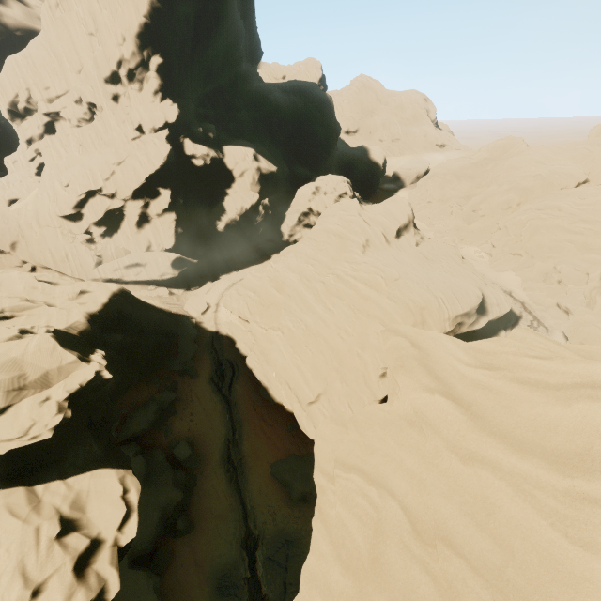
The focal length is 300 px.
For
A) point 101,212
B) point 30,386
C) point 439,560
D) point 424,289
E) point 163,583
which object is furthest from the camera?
point 101,212

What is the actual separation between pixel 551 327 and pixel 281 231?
136 feet

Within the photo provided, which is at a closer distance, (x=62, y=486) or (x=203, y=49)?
(x=62, y=486)

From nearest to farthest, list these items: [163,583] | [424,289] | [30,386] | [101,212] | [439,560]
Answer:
[439,560] → [30,386] → [163,583] → [424,289] → [101,212]

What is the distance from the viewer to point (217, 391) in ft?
110

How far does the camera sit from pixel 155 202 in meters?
43.9

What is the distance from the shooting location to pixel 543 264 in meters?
39.3

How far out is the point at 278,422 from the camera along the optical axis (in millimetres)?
30562

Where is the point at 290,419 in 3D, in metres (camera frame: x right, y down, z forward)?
(-1.00, 12.03, 30.44)

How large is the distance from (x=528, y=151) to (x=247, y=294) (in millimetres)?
55357

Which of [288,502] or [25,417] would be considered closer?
[25,417]

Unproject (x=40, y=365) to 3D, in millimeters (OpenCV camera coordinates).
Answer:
(-13474, 3387, 15594)

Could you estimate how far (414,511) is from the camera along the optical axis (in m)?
6.93

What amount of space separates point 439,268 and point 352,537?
105 feet

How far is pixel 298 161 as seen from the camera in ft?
213

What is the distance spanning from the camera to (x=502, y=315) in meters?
32.7

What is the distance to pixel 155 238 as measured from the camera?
45.7 m

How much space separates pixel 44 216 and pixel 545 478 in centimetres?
6046

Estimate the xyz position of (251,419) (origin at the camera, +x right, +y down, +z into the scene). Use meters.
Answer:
(-5.17, 12.46, 31.52)

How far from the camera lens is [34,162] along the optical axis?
57.8 meters

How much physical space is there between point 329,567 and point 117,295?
29005 millimetres

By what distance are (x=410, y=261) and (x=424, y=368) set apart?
28788mm
